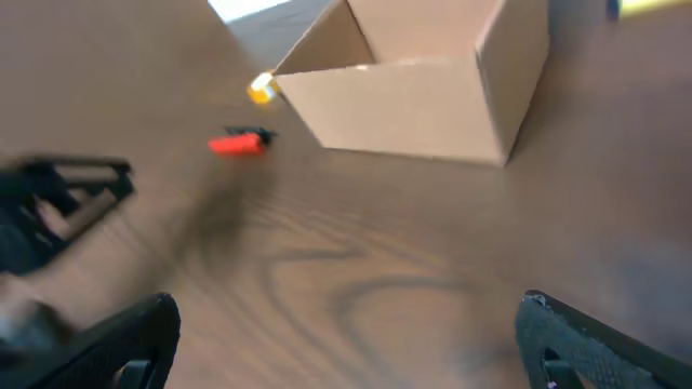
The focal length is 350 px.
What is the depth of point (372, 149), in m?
0.336
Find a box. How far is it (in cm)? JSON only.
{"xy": [407, 74], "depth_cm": 23.1}
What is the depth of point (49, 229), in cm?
24.0
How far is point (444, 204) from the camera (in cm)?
26.9
